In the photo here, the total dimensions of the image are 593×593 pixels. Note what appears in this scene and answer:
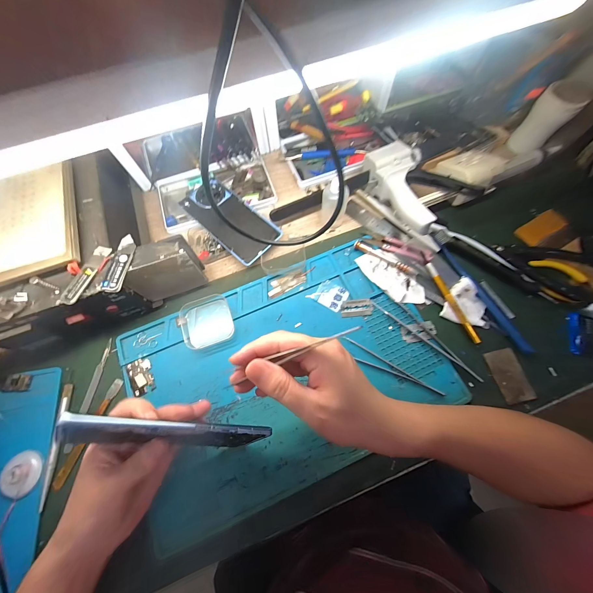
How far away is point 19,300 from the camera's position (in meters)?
0.258

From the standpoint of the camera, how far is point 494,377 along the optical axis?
30.4 cm

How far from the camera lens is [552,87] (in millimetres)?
352

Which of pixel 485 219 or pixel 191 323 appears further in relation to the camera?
pixel 485 219

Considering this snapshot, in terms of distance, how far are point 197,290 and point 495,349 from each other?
0.396 m

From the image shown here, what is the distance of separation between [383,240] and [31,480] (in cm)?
51.5

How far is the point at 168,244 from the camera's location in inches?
11.44

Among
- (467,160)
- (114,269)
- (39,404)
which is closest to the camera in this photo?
(114,269)

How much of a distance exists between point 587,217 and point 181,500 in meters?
0.808

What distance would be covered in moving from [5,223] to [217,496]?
380mm

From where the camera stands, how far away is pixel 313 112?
43.6cm

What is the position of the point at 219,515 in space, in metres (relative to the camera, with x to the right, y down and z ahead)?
(-0.081, 0.229, 0.265)

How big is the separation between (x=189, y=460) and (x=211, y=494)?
42 millimetres

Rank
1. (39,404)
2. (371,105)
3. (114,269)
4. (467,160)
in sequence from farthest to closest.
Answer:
(371,105) > (467,160) > (39,404) > (114,269)

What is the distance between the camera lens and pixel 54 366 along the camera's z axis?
0.324 m

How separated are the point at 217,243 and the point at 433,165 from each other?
0.359 metres

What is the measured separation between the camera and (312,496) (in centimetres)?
29.0

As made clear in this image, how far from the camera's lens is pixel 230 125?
17.51 inches

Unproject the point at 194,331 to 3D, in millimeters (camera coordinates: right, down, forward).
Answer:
(-133, 46, 330)

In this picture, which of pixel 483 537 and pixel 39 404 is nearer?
pixel 39 404

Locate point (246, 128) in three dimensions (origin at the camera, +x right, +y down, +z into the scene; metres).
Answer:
(-0.086, -0.292, 0.439)

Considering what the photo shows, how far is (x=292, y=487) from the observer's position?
0.890 ft
